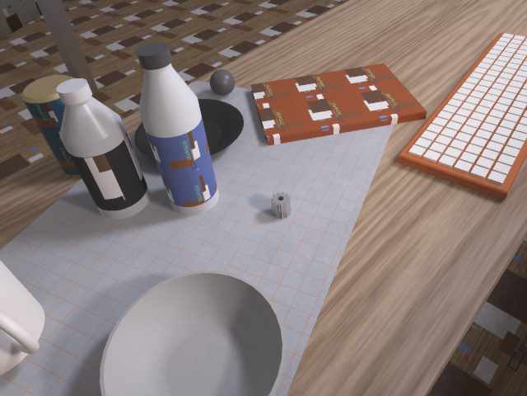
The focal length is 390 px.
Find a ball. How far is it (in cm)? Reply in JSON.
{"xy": [222, 82], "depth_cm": 64.2}
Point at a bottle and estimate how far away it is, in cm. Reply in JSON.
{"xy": [175, 133], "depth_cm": 39.2}
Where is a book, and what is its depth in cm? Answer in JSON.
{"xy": [333, 103], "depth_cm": 60.4}
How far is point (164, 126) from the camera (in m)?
0.39
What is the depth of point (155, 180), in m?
0.53
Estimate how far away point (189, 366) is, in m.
0.34
